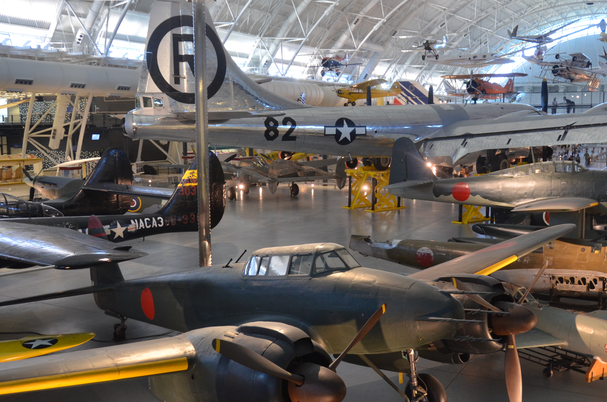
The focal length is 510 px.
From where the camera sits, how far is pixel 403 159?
14.1 meters

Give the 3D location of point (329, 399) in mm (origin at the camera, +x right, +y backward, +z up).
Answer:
(191, -3730, -1453)

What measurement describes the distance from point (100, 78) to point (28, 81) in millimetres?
3726

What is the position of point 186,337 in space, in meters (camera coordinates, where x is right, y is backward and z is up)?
(-1.07, -4.73, -1.25)

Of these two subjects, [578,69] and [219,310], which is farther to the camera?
[578,69]

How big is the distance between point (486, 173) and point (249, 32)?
29.4 metres

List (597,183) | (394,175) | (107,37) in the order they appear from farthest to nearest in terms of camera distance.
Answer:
(107,37)
(394,175)
(597,183)

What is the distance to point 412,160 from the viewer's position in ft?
45.9

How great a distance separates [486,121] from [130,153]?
3447 centimetres

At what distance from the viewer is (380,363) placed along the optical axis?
213 inches

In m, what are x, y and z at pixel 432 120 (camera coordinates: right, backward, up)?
(4.51, -17.40, 2.79)

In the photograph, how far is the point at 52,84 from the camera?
2655 centimetres

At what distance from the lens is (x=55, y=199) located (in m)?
15.4

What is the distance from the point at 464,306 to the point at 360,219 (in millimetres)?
13000

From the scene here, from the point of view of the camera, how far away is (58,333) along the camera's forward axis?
8.13 metres

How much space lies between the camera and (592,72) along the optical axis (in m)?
50.3

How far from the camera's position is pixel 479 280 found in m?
5.50

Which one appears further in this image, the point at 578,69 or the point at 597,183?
the point at 578,69

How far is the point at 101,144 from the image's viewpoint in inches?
1706

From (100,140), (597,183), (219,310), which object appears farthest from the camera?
(100,140)

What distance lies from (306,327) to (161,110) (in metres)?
9.28

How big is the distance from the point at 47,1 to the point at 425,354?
109 feet

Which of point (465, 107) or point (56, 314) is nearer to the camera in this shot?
point (56, 314)
